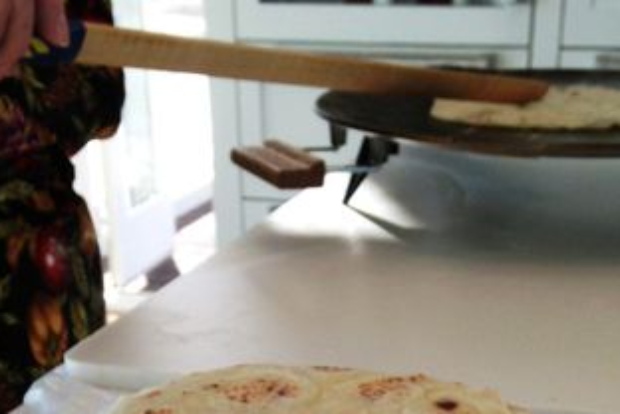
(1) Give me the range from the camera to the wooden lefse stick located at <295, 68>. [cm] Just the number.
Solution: 101.2
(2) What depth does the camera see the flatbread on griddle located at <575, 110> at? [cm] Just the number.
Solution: 117.4
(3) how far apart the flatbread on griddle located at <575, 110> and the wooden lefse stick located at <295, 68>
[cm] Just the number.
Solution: 27.5
